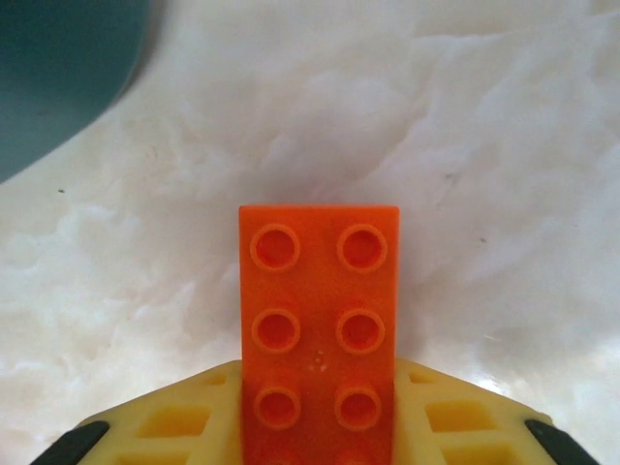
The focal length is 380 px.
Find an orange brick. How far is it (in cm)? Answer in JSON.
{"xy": [320, 263], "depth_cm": 7.6}
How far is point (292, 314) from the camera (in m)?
0.075
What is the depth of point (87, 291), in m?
0.115
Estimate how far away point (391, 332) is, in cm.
7.7
